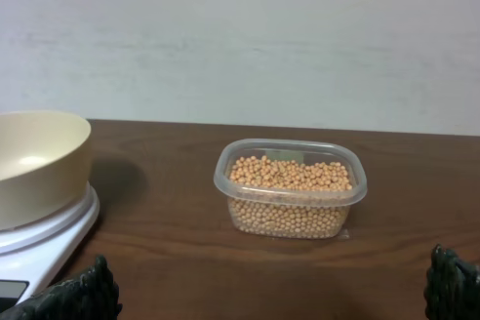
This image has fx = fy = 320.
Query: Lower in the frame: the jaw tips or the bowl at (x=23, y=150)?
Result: The jaw tips.
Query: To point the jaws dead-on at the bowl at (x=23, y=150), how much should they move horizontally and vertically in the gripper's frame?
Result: Left: 28.7cm and down: 5.8cm.
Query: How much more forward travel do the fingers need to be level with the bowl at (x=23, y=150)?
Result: Approximately 27.6cm.
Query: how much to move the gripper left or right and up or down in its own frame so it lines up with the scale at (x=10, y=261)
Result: Left: 23.0cm and down: 11.8cm.
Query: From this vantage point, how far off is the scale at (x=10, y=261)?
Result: Approximately 28.3cm.
